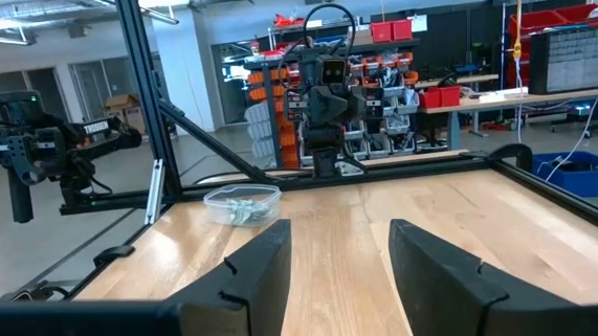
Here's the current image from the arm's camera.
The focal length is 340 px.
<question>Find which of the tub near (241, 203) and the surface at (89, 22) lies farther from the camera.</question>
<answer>the surface at (89, 22)</answer>
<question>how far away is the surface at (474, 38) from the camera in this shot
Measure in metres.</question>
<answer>3.855m</answer>
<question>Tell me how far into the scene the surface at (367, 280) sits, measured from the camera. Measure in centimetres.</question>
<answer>40.7cm</answer>
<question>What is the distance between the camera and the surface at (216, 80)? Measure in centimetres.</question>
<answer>534.8cm</answer>
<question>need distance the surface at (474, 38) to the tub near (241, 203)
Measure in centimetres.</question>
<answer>417.3cm</answer>
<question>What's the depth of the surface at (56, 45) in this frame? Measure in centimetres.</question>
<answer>500.5cm</answer>
